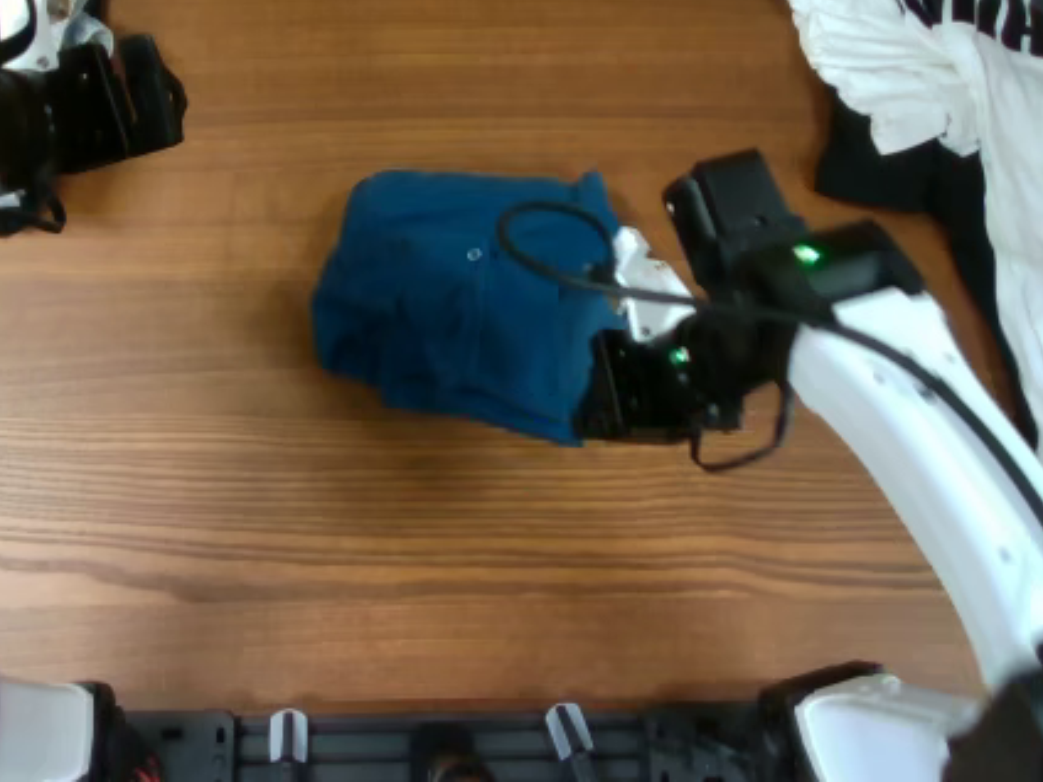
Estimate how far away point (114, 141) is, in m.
0.65
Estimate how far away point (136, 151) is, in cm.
65.6
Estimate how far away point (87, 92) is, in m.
0.64
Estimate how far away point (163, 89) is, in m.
0.66
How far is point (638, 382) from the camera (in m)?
0.70
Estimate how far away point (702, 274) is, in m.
0.66
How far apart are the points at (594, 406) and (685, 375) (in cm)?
11.2
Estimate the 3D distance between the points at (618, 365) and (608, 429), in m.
0.04
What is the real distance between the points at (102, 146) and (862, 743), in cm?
53.8
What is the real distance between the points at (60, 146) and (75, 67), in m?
0.05
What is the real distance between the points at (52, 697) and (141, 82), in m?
0.36
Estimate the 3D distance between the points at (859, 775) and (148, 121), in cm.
54.9
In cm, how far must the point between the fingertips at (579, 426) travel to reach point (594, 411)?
1.8
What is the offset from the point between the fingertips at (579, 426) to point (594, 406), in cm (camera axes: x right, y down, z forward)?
0.7, -1.5, -1.9
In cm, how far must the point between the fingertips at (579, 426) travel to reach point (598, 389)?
4.3
